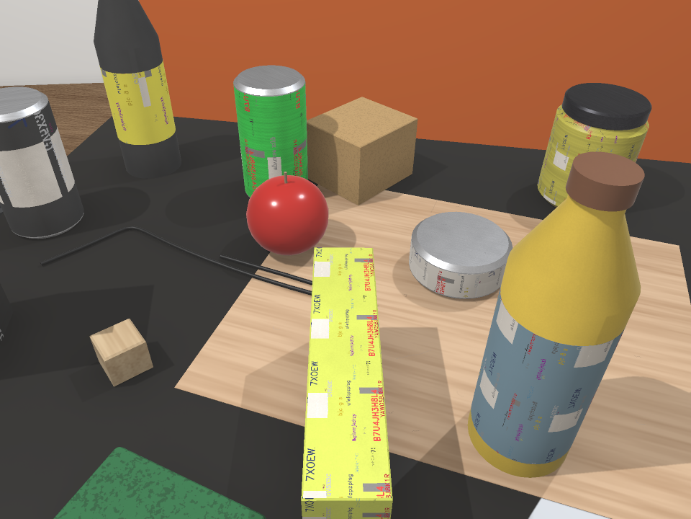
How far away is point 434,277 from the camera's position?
470 mm

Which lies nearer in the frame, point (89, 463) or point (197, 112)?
point (89, 463)

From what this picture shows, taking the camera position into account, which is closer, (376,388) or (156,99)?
(376,388)

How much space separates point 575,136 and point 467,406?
11.29 inches

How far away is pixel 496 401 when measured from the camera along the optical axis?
0.330 meters

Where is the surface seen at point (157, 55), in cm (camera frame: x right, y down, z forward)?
(-18.3, -19.9, 56.0)

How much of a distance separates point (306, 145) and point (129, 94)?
7.05 inches

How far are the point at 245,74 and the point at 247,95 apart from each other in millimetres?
34

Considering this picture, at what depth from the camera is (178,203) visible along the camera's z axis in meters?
0.583

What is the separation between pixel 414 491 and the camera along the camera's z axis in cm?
34.5

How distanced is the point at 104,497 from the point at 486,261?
31.3cm

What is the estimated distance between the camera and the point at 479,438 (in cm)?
36.0

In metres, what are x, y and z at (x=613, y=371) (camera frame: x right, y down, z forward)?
(0.196, 0.082, 0.420)

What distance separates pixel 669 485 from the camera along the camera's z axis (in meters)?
0.351

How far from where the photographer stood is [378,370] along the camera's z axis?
0.304 meters

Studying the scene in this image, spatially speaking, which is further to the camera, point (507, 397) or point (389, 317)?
point (389, 317)

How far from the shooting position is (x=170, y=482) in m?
0.310

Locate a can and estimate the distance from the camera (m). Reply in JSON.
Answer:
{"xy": [271, 123], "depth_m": 0.522}
